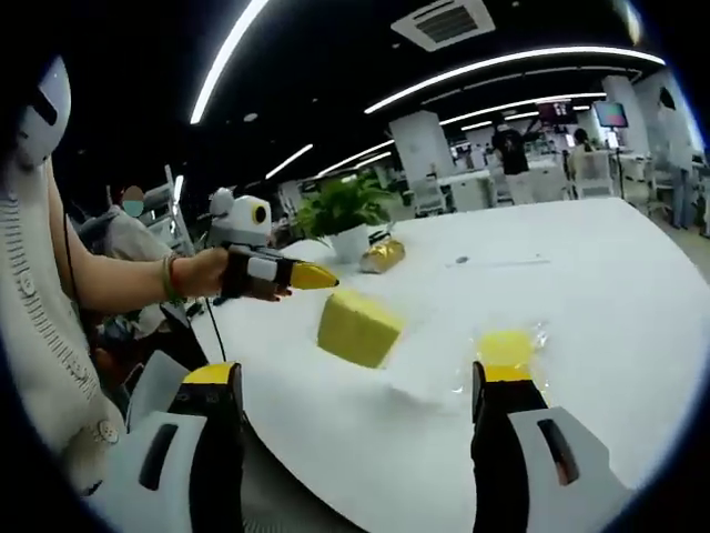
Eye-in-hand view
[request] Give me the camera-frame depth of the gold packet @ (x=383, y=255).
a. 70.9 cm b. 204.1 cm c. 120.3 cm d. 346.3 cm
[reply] a. 70.9 cm
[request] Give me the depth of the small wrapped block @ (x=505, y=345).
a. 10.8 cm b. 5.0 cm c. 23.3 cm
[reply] c. 23.3 cm
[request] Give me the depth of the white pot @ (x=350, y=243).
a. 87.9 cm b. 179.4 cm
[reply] a. 87.9 cm
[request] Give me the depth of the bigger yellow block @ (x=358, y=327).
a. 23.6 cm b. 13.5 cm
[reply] a. 23.6 cm
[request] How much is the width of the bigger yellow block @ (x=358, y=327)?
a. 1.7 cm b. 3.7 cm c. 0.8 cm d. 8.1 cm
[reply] d. 8.1 cm
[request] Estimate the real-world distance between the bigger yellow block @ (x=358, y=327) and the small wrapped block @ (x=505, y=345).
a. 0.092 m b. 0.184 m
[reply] b. 0.184 m
